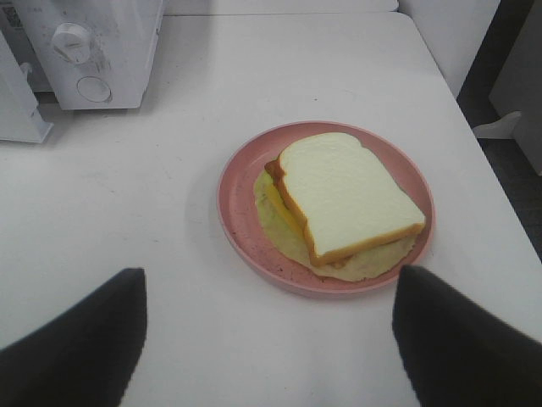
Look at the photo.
| the sandwich at x=342, y=196 depth (from camera) (cm) | 38.4 |
| pixel of the round pink plate | x=234, y=199 |
